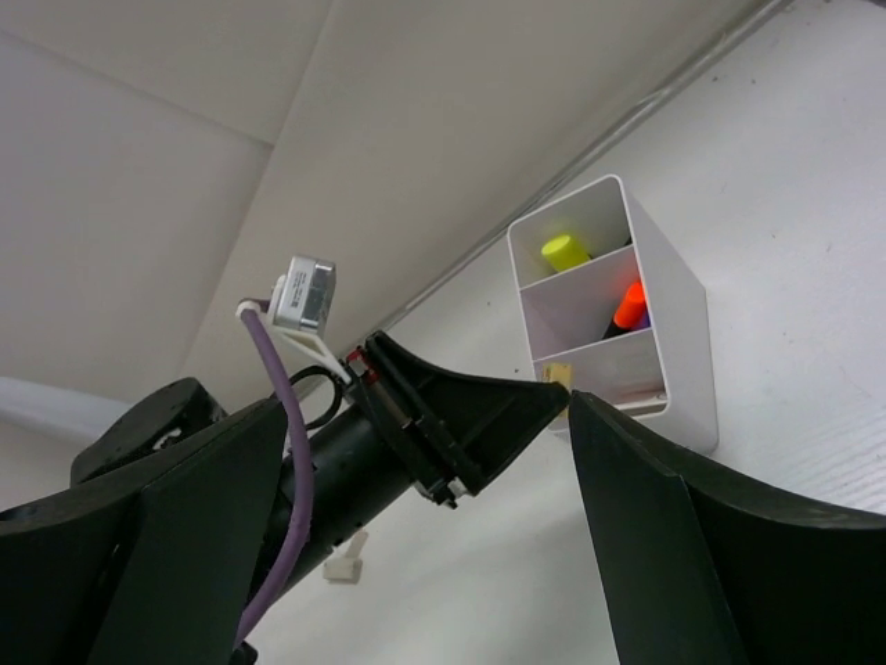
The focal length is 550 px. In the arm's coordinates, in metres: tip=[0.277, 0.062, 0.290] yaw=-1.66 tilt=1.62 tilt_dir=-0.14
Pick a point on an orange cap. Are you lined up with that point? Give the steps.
Orange cap: at (631, 308)
Going straight down, the gripper lands at: (801, 623)
Offset right in the picture ≈ -0.001 m
Offset up in the picture ≈ 0.179 m
Picture right, in the arm's axes = (cos(yaw), sin(yaw)) = (cos(-1.66), sin(-1.66)) = (-0.089, -0.996)
Picture up, in the arm's axes = (-sin(yaw), cos(yaw)) = (0.996, -0.089)
Move = offset right * picture right + offset up * picture up = -0.001 * (-0.089, -0.996) + 0.179 * (0.996, -0.089) = (0.178, -0.015) m
Goal = tip + move = (0.277, 0.062) + (0.178, -0.015) = (0.455, 0.047) m
Length of the move = sqrt(0.178^2 + (-0.015)^2) = 0.179 m
Lined up (within 0.02 m)? 0.179 >= 0.02, so no
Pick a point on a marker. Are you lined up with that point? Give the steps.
Marker: at (564, 252)
Going straight down, the gripper lands at: (801, 623)
Offset right in the picture ≈ -0.026 m
Offset up in the picture ≈ 0.238 m
Picture right, in the arm's axes = (cos(yaw), sin(yaw)) = (cos(-1.66), sin(-1.66)) = (-0.089, -0.996)
Picture up, in the arm's axes = (-sin(yaw), cos(yaw)) = (0.996, -0.089)
Move = offset right * picture right + offset up * picture up = -0.026 * (-0.089, -0.996) + 0.238 * (0.996, -0.089) = (0.239, 0.005) m
Goal = tip + move = (0.277, 0.062) + (0.239, 0.005) = (0.516, 0.067) m
Length of the move = sqrt(0.239^2 + 0.005^2) = 0.239 m
Lined up (within 0.02 m)? 0.239 >= 0.02, so no
